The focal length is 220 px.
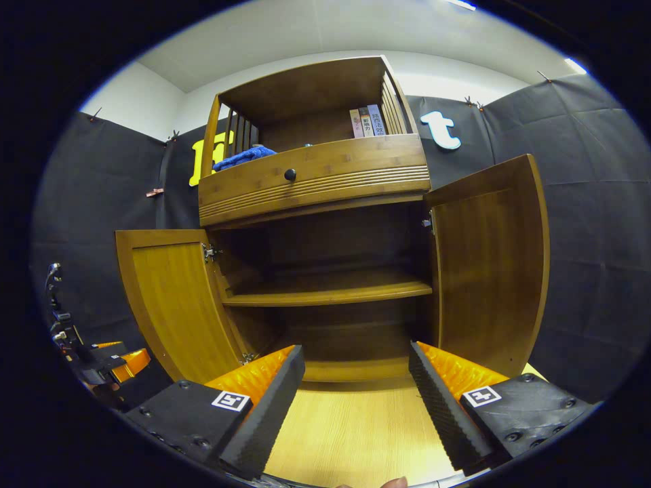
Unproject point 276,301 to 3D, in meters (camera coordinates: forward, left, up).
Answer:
(0.519, 0.126, -0.162)

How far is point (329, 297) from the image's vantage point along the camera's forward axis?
0.498 meters

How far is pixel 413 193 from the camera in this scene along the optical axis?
0.413 meters

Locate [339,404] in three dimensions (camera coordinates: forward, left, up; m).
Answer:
(0.465, -0.021, -0.529)

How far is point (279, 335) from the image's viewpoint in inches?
33.08

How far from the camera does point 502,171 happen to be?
16.0 centimetres

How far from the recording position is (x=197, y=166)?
950mm

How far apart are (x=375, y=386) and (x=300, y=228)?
714 millimetres

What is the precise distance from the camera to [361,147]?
1.389 feet

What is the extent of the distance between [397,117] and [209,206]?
1.944 ft

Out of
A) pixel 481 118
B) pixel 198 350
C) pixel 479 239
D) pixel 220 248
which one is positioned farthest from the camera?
pixel 481 118

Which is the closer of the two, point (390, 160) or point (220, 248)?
point (390, 160)

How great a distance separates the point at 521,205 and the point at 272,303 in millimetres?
530

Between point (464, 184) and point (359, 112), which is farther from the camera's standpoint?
point (359, 112)

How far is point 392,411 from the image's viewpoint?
1.296 ft

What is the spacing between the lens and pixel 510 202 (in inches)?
6.30

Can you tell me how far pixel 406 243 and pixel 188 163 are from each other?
3.953 ft

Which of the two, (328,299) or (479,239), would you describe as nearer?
(479,239)

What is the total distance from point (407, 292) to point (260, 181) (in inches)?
17.26

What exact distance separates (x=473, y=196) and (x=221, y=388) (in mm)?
332

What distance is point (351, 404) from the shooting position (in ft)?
1.502

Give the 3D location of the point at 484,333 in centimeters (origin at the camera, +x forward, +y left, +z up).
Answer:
(22.6, -22.6, -14.9)

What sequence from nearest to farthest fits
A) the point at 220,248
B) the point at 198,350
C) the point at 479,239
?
the point at 479,239, the point at 198,350, the point at 220,248
